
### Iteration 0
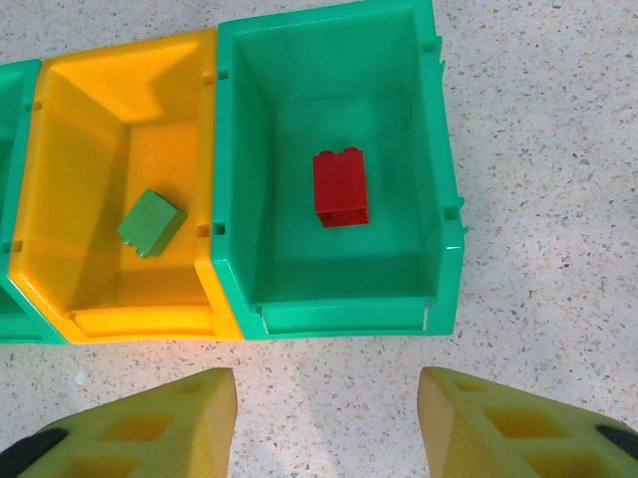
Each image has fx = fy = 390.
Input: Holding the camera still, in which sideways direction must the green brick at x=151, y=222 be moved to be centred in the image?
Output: Right.
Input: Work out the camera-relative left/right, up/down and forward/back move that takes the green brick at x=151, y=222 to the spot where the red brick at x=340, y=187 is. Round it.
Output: 13 centimeters to the right, 2 centimeters up, 4 centimeters back.
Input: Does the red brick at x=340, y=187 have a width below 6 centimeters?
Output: Yes.
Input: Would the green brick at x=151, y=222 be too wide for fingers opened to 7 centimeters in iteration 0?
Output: No.

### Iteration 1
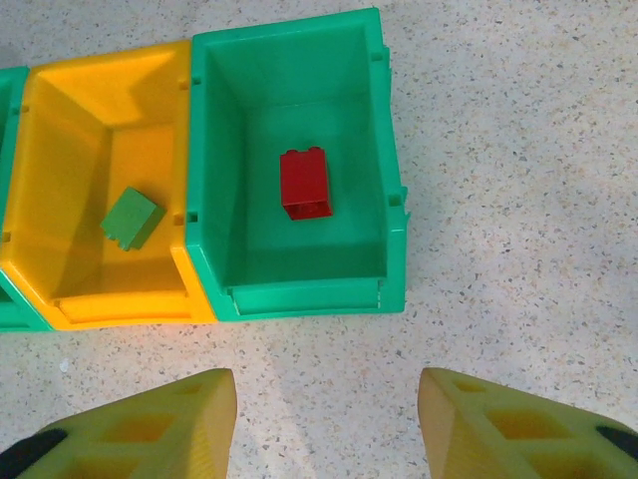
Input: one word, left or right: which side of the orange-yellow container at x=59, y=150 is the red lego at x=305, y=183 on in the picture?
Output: Right.
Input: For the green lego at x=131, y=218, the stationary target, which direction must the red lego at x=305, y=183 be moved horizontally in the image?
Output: Left.
